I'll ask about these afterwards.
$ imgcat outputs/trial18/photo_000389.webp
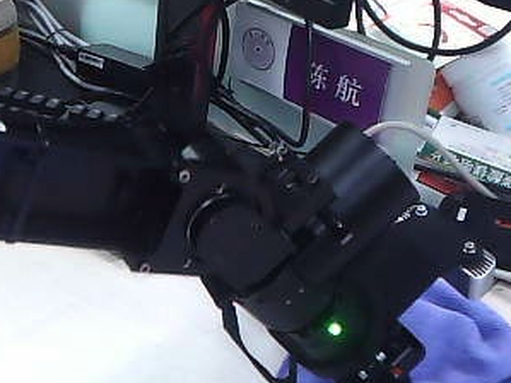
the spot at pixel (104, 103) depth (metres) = 0.86
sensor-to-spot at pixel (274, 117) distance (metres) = 0.78
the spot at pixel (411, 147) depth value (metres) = 0.69
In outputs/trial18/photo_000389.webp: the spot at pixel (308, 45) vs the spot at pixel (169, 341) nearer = spot at pixel (169, 341)
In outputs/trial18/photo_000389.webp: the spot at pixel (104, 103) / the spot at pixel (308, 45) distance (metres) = 0.26
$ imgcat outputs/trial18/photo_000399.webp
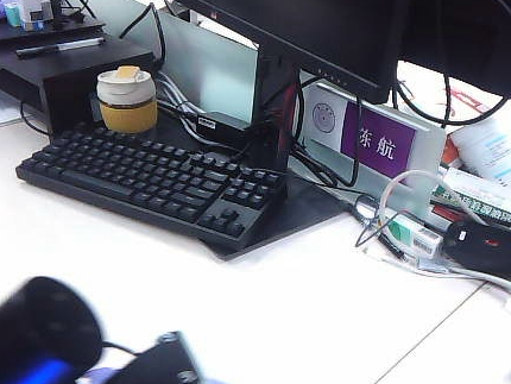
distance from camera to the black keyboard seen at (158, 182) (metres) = 0.73
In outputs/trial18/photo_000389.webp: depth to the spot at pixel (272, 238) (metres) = 0.39
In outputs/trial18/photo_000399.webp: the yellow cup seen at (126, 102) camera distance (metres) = 0.81
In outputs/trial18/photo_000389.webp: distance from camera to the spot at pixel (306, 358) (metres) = 0.45
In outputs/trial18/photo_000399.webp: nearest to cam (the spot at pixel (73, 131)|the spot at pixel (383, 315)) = spot at pixel (383, 315)
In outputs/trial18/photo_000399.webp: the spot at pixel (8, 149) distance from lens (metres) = 0.88
